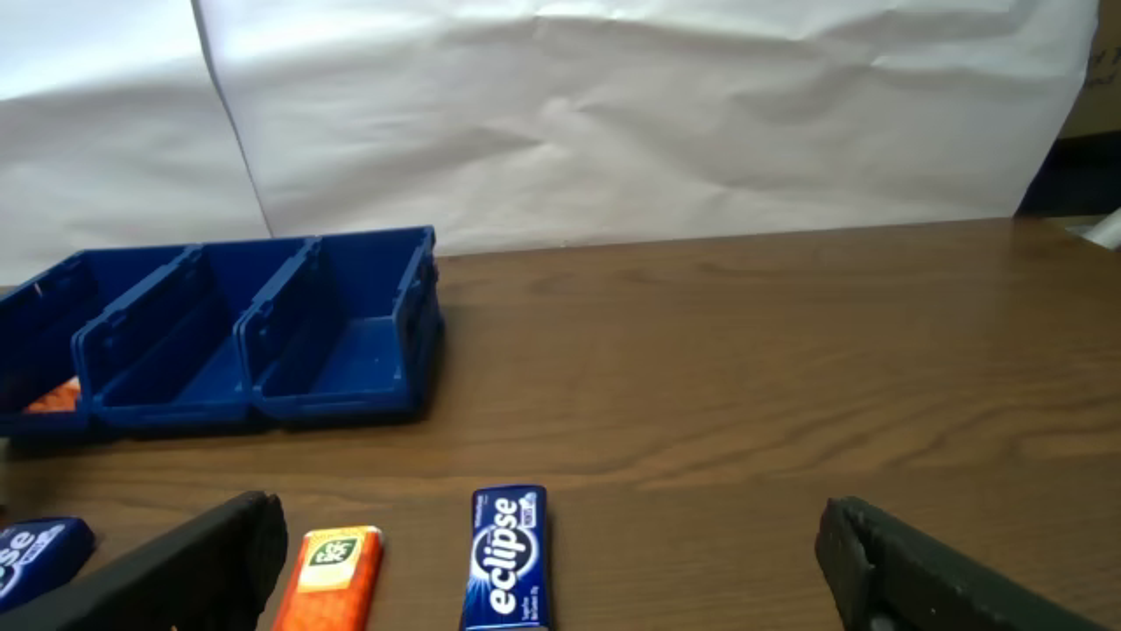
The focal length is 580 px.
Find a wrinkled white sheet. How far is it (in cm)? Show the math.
Pixel: (531, 123)
Endpoints: (239, 126), (1058, 126)
Size in pixels = 1058 - 239 = 819 px
True size ~ 80.9 cm
Depth = focal length * true size / size in pixels = 580 * 80.9 / 819 = 57.3 cm
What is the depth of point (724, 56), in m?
0.529
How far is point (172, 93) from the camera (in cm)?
52.4
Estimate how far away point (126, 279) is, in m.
0.480
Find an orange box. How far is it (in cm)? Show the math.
Pixel: (328, 593)
Endpoints: (295, 571), (371, 589)
Size in pixels = sqrt((371 - 295)**2 + (589 - 571)**2) = 78 px
True size ~ 3.8 cm
Depth = focal length * true size / size in pixels = 580 * 3.8 / 78 = 28.3 cm
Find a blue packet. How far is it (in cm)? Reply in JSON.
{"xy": [44, 544], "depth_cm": 28.3}
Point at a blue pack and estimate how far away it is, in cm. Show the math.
Pixel: (508, 579)
Endpoints: (472, 558), (545, 556)
Size in pixels = sqrt((545 - 472)**2 + (558 - 556)**2) = 73 px
True size ~ 3.4 cm
Depth = focal length * true size / size in pixels = 580 * 3.4 / 73 = 27.0 cm
